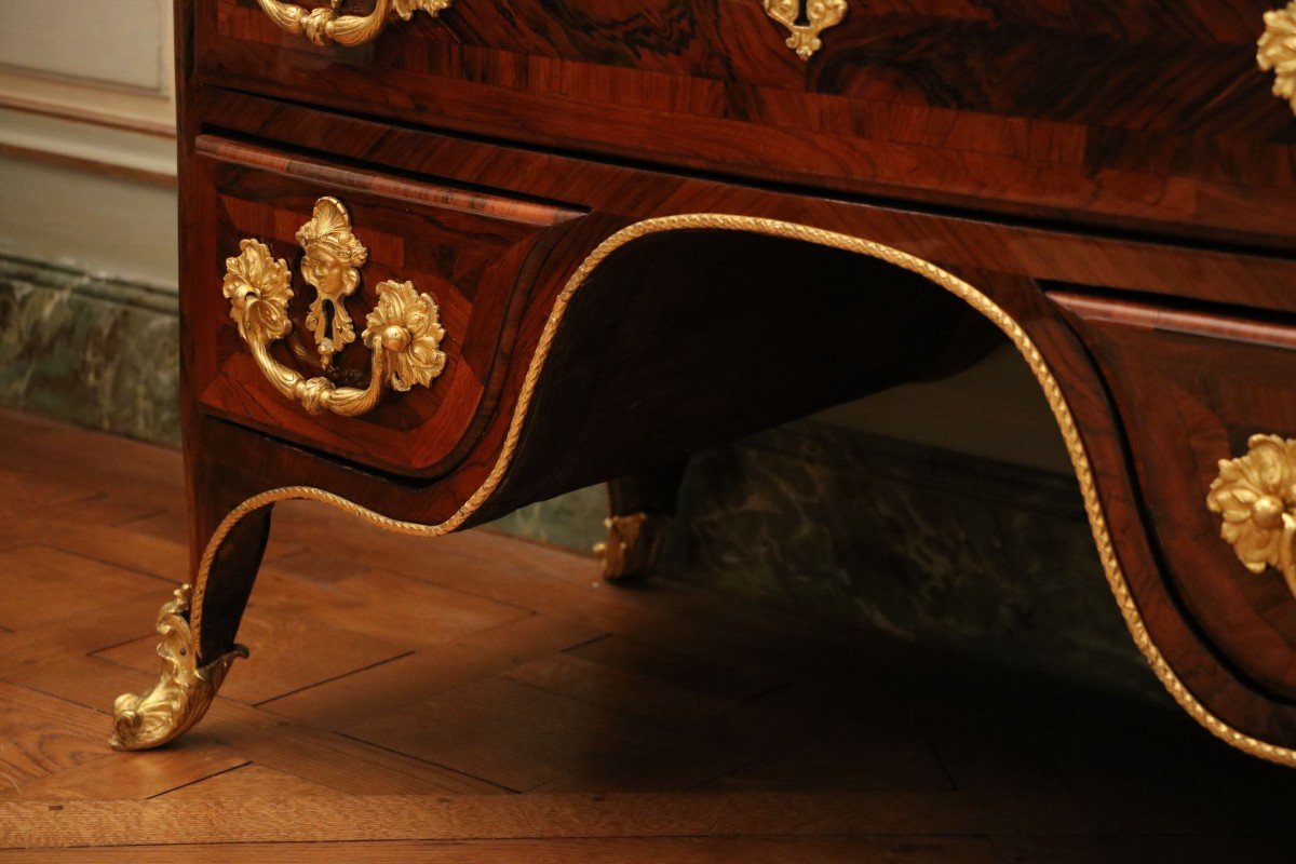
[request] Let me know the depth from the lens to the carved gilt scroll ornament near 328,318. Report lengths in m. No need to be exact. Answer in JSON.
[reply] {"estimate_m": 1.6}
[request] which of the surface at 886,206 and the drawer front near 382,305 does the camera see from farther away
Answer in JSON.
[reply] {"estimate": "drawer front near 382,305"}
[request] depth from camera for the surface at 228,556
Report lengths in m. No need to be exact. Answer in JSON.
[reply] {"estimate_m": 1.7}
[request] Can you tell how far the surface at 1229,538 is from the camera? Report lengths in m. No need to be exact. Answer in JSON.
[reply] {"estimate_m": 1.3}
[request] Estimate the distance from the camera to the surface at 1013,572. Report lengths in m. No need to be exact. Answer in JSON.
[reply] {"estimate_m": 2.0}
